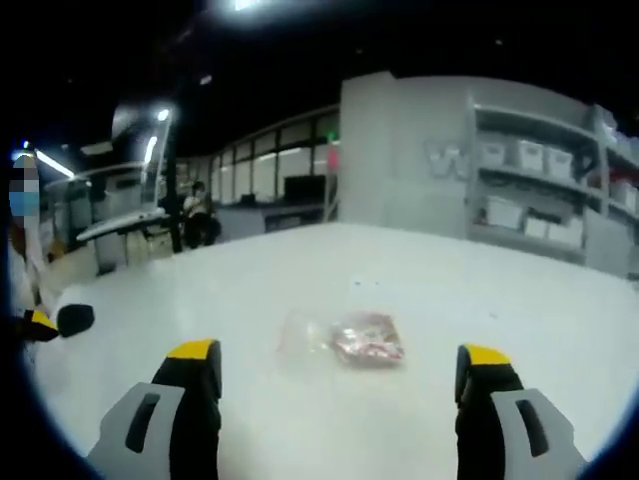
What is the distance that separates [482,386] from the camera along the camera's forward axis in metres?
0.056

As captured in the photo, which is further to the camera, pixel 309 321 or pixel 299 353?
pixel 309 321

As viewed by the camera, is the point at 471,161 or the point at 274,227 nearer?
the point at 471,161

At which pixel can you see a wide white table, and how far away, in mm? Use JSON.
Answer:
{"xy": [419, 290], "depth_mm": 347}

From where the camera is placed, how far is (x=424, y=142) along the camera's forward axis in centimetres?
244.0

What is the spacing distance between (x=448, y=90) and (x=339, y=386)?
340.5 cm

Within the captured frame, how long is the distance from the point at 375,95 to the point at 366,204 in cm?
168.4

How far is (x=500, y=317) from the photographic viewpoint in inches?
9.36

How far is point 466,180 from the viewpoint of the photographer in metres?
2.304

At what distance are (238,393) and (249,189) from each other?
536.9 cm

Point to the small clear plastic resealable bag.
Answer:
(341, 338)

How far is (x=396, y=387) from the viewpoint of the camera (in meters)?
0.153

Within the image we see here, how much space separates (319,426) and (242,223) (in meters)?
2.542

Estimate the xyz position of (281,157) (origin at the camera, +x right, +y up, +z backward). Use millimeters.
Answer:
(-1153, 2004, -4233)

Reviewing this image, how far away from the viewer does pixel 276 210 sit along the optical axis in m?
2.322

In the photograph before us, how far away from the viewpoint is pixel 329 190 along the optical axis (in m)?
3.033

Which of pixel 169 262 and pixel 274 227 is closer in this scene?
pixel 169 262

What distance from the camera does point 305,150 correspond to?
3.950 meters

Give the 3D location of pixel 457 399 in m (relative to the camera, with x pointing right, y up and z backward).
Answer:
(0.059, -0.072, -0.068)
